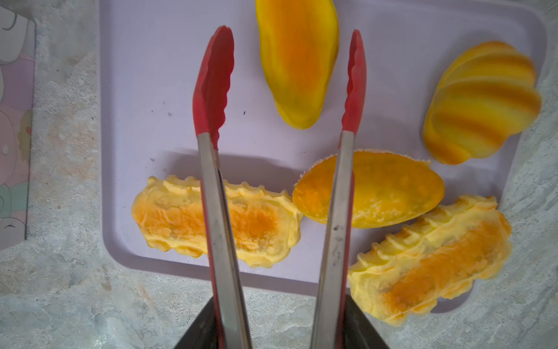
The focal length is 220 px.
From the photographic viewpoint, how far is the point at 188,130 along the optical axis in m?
0.212

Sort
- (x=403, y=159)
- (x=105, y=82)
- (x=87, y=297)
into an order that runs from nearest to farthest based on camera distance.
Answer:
(x=403, y=159) < (x=105, y=82) < (x=87, y=297)

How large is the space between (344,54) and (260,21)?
80 millimetres

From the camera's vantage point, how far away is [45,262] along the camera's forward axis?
0.238 m

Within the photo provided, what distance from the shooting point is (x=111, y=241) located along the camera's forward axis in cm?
22.4

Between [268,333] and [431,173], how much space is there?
22.6 cm

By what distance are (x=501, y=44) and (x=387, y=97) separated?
0.084m

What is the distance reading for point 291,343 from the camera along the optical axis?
244mm

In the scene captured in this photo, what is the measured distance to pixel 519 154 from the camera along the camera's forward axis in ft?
0.685

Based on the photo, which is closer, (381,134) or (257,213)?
(257,213)

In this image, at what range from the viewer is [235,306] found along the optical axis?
7.6 cm

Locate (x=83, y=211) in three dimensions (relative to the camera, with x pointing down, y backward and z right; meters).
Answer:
(0.036, -0.229, -0.206)

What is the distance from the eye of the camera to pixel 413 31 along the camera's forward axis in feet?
0.640

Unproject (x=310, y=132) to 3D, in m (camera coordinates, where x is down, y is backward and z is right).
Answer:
(-0.036, -0.209, 0.030)

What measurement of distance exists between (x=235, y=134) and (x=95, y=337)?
28.0 cm

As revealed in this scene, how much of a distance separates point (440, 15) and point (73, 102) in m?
0.344

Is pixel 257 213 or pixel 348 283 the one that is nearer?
pixel 257 213

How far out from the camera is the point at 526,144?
0.208m

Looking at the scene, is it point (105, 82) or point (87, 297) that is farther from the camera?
point (87, 297)

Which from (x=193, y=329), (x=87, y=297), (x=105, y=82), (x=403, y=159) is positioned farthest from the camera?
(x=87, y=297)

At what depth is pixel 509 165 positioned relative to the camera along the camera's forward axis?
0.652 ft

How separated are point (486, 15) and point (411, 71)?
7.1 centimetres

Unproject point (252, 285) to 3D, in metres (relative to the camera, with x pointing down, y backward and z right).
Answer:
(0.107, -0.222, -0.028)
